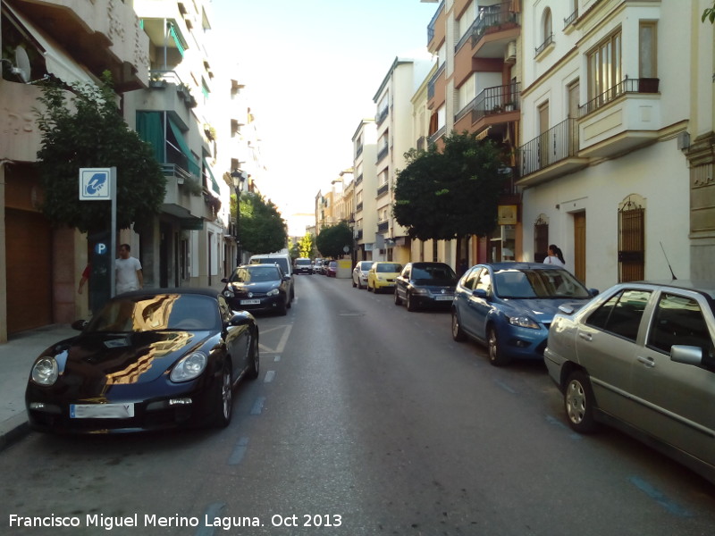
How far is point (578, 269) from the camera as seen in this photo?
749 inches

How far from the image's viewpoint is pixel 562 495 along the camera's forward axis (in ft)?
14.2

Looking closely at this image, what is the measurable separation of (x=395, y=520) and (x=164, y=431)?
2.82 m

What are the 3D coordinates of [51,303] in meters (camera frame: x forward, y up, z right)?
(14.37, -0.82, -7.15)

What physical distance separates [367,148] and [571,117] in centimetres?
5178

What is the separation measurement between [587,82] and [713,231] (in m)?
6.65

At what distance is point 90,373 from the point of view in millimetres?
5391

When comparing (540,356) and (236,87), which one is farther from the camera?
(236,87)

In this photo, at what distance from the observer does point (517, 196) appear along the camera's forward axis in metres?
23.2

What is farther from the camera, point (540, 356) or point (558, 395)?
point (540, 356)

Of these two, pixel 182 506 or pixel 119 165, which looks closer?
pixel 182 506

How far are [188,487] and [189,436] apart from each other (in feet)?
4.42

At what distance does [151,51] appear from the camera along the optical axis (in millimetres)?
23922

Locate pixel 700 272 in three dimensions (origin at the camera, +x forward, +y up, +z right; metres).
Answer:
(12.38, -0.08, 6.90)

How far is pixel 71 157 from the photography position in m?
10.8

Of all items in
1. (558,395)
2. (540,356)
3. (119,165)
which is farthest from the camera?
(119,165)

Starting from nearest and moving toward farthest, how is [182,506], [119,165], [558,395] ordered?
1. [182,506]
2. [558,395]
3. [119,165]

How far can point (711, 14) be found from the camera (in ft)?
20.7

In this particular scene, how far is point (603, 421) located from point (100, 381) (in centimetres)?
440

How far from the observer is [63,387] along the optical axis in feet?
17.4

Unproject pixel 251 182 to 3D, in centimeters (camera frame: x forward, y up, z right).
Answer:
(6600, 916, -1136)

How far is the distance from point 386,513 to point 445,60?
30096mm

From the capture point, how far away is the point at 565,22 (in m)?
18.9
